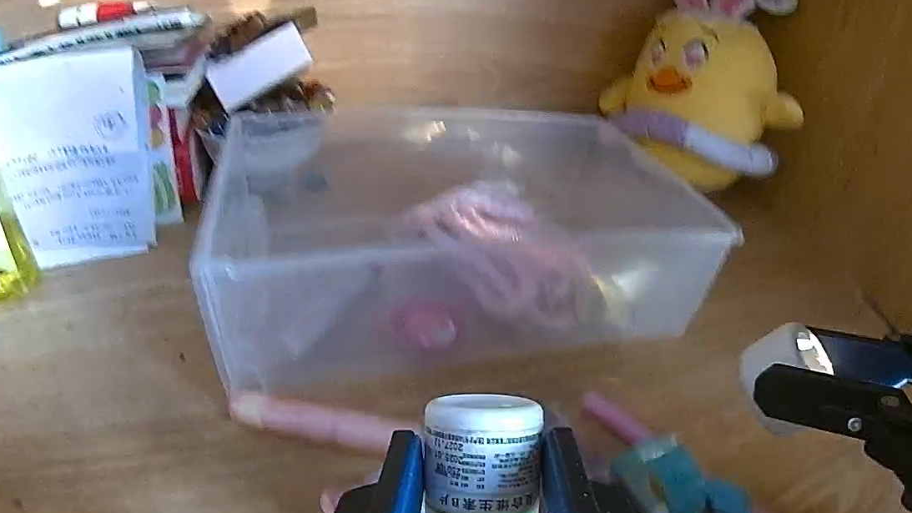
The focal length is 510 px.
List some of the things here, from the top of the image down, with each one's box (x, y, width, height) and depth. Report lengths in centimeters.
1. clear plastic box: [190, 108, 553, 286]; 30.8 cm
2. pink cable: [582, 391, 71, 55]; 22.8 cm
3. pink cable: [230, 392, 187, 63]; 19.7 cm

